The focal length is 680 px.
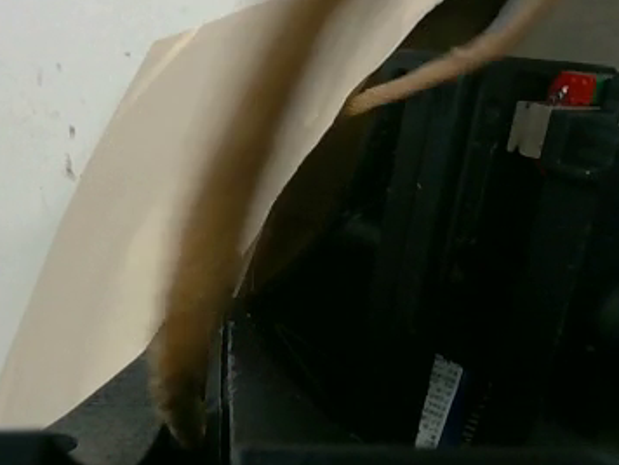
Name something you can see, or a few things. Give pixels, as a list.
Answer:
- string handle [270, 107]
- paper bag [115, 248]

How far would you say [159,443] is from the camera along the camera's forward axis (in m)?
0.077

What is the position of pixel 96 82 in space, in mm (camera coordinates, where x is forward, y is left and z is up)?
(490, 158, 111)

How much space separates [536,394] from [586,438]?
13 mm

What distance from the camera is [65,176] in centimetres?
47.6

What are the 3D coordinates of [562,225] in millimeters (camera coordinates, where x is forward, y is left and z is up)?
(134, -48, 1)

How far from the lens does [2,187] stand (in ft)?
1.570

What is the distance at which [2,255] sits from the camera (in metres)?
0.467

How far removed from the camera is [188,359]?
11.3 cm

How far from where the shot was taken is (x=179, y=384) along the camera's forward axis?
100mm

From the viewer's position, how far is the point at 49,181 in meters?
0.476

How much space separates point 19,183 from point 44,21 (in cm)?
13.0

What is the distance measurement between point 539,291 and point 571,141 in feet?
0.096

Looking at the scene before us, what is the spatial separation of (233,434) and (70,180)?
0.431 metres

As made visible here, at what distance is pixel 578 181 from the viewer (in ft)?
0.437
